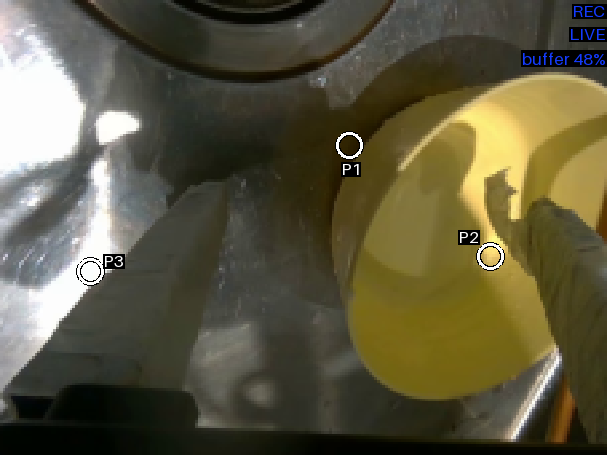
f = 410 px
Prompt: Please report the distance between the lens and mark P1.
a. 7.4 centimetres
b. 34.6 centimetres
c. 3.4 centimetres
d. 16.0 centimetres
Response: d

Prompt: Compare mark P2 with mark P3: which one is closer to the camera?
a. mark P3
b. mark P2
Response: a

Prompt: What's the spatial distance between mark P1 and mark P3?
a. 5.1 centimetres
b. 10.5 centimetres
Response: b

